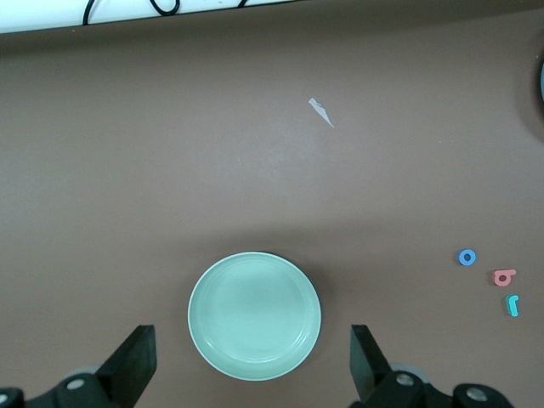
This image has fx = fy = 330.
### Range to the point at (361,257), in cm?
~50.4 cm

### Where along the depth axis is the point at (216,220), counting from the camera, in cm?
~50.7 cm

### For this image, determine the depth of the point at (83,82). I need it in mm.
~499 mm

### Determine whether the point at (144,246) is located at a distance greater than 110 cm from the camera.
no

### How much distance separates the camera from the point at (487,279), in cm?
~50.1 cm

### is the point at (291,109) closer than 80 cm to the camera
yes

